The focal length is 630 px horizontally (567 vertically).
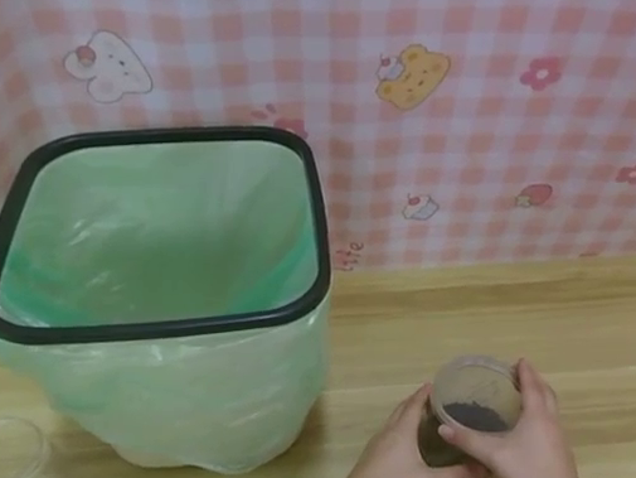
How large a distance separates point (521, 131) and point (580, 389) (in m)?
0.305

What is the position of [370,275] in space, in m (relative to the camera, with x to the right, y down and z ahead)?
(0.066, 0.050, 0.768)

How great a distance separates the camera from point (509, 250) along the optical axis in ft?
2.480

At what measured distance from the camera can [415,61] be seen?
0.547 m

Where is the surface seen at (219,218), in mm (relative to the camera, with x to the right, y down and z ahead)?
(-84, -19, 549)

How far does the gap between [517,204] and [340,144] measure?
223 mm

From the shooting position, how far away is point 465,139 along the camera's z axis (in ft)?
2.034

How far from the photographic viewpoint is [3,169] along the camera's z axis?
56.3 cm

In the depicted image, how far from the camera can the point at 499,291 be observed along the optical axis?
2.432 ft

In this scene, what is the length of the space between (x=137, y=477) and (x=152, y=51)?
41.6cm

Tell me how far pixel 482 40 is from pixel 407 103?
8.7cm

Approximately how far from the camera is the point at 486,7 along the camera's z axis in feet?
1.687

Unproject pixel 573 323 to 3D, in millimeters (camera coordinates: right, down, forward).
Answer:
(293, 108, 702)

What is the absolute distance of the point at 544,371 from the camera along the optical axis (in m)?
0.669

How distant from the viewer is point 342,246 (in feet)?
2.415

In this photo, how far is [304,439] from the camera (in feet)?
1.959
